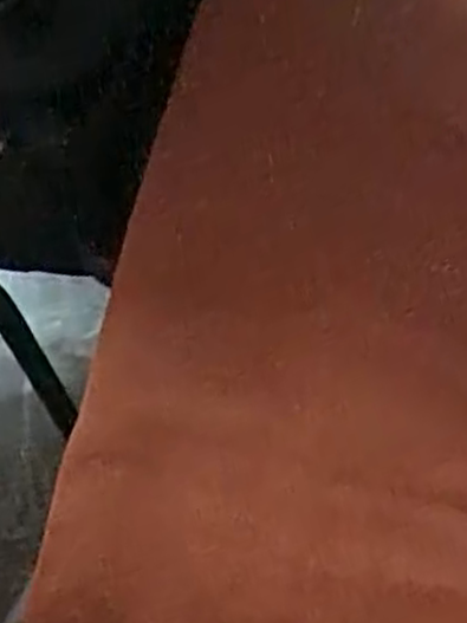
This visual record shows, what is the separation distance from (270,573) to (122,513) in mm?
48

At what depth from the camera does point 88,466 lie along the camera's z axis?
0.970 ft

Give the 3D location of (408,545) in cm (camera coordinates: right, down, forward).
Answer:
(5.4, 7.3, 29.5)

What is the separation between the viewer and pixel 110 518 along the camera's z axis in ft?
0.93

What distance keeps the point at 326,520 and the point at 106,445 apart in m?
0.07

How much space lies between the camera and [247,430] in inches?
12.12

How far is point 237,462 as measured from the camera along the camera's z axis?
0.30 metres

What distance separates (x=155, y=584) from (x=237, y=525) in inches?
1.24

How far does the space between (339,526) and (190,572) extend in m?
0.05

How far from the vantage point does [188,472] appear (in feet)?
0.96

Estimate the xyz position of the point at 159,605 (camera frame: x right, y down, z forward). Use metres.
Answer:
(-0.021, 0.085, 0.266)

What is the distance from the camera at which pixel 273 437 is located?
30.8 centimetres

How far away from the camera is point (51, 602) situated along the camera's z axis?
273 mm

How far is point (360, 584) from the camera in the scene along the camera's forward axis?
0.931 feet

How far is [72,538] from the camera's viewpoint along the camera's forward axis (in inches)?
11.10

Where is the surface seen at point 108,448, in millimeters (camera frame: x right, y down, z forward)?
(-40, 44, 299)
